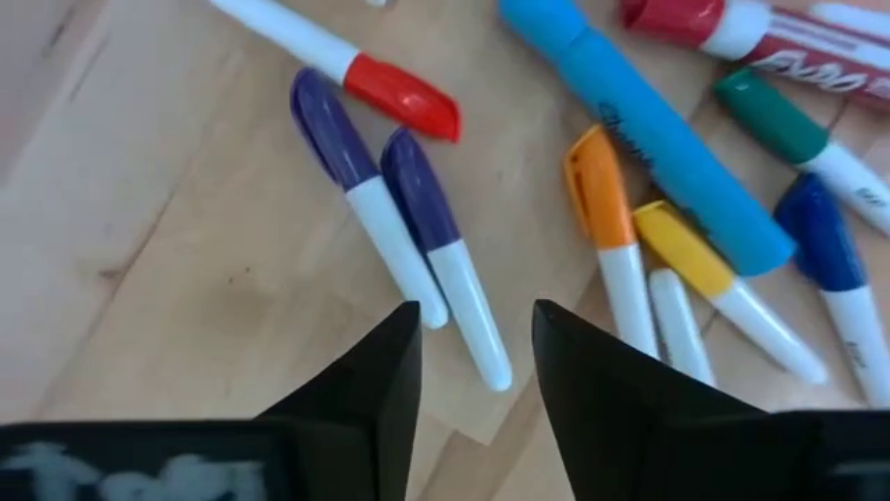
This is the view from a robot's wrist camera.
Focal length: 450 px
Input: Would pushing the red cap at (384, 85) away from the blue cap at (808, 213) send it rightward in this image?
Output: No.
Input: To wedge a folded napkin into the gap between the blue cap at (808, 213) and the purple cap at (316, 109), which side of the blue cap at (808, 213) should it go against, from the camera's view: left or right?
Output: Left.
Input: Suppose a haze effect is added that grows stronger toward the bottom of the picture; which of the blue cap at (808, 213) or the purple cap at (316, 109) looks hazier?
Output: The blue cap.
